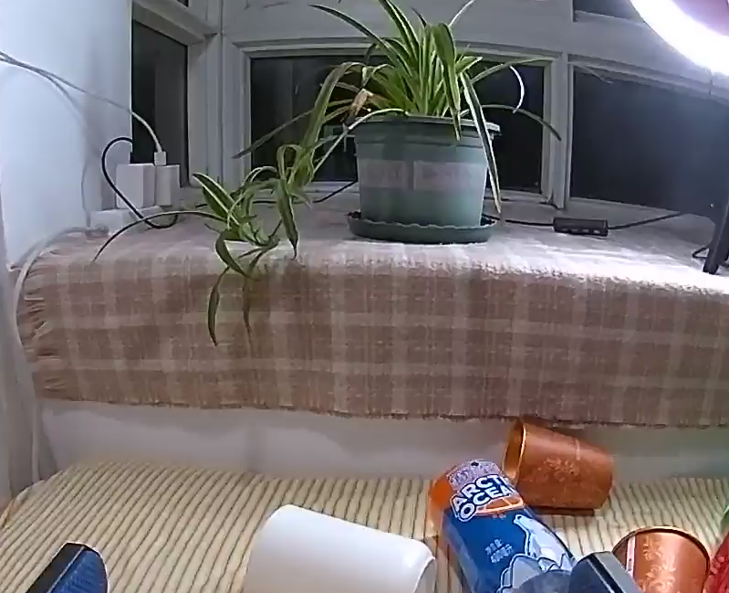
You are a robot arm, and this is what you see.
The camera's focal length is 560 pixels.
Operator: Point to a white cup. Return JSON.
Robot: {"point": [339, 591]}
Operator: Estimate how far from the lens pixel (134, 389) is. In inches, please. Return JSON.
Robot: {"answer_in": 18.3}
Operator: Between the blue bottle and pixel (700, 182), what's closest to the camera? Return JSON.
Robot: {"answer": "blue bottle"}
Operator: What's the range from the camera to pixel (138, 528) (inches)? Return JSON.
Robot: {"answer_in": 15.2}
